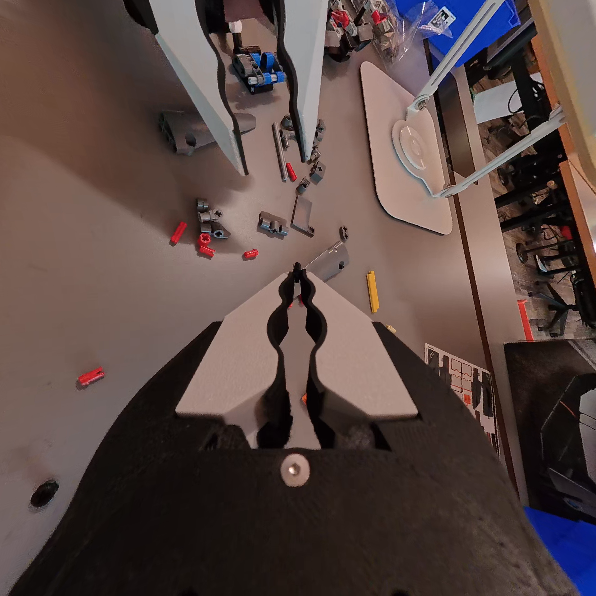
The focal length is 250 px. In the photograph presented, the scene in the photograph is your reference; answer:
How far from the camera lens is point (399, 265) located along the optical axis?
0.961 feet

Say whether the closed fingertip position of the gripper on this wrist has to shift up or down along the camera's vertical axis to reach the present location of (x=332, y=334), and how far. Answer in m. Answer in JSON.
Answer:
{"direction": "down", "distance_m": 0.028}

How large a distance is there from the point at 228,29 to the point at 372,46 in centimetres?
26.0

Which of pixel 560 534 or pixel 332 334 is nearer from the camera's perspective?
pixel 332 334

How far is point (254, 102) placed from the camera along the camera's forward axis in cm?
22.3

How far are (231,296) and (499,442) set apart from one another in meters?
0.403

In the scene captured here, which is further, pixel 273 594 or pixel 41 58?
pixel 41 58

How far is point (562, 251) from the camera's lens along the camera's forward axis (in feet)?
10.702

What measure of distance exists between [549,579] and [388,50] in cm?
53.0

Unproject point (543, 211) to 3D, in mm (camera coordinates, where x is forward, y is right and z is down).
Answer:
(1531, 1501, -529)

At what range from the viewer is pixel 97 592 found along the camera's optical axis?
3.6cm

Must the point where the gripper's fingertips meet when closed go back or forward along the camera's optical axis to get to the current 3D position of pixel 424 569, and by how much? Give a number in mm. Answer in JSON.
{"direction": "back", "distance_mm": 114}

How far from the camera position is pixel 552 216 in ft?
9.860

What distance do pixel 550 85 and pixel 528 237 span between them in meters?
2.529

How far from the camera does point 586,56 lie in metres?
0.184

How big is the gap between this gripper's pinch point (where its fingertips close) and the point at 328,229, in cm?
10.8

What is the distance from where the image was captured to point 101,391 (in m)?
0.131

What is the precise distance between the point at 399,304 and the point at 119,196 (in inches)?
10.35

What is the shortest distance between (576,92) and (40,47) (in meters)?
0.368

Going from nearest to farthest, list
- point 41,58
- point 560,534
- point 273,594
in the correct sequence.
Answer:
point 273,594 < point 41,58 < point 560,534

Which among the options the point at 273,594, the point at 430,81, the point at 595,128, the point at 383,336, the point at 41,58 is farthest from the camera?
the point at 430,81

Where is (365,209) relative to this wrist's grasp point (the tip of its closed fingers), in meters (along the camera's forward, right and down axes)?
(0.126, 0.075, -0.084)

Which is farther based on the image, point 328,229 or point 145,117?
point 328,229

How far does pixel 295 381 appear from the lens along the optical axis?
19.2 cm

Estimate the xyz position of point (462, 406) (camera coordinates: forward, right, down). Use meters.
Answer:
(0.066, 0.043, 0.029)

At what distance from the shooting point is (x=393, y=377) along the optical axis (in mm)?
73

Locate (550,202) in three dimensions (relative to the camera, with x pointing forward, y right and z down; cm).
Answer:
(297.1, 300.4, -113.1)
